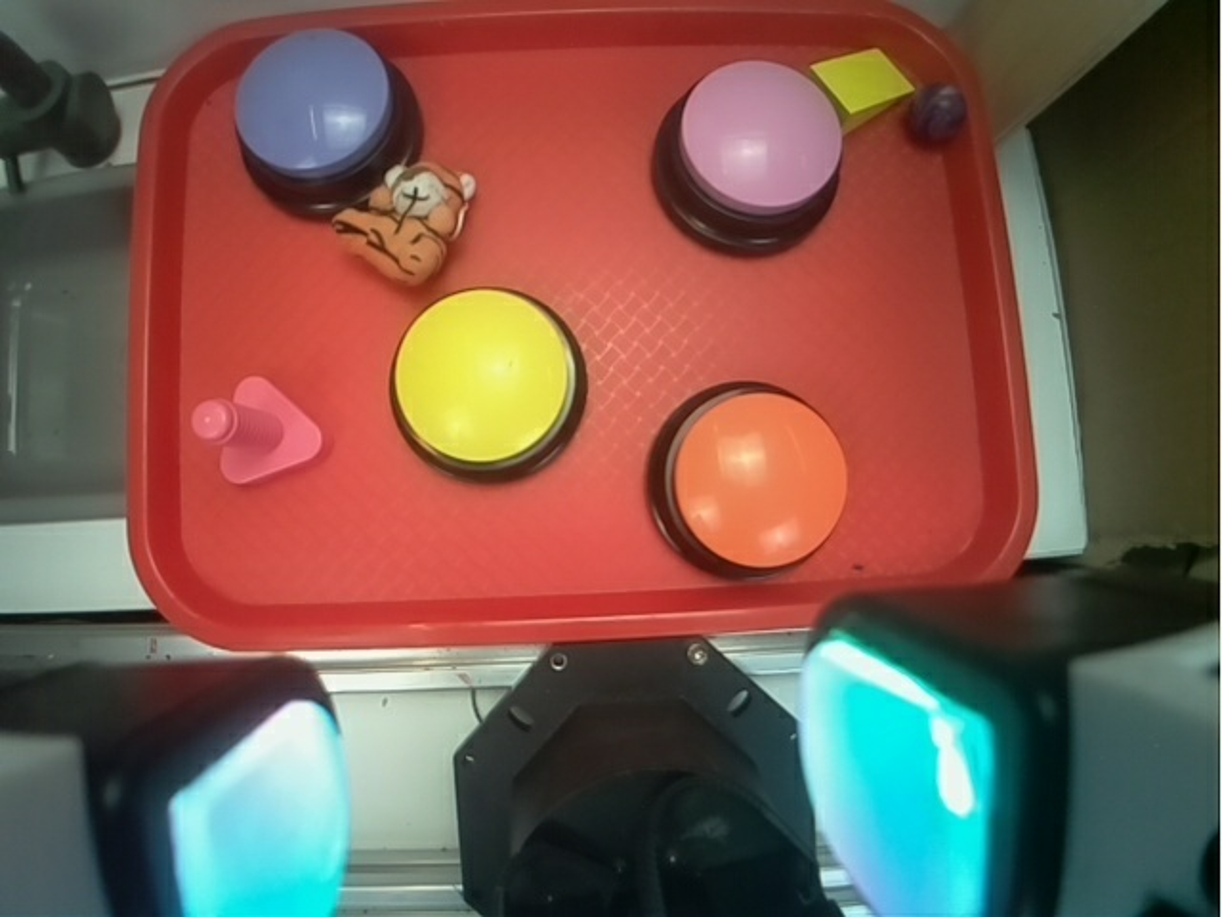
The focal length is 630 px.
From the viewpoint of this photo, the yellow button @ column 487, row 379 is 26 cm away.
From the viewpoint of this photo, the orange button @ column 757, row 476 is 26 cm away.
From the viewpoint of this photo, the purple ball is 29 cm away.
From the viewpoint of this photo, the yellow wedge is 29 cm away.
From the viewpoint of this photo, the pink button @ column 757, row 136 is 27 cm away.
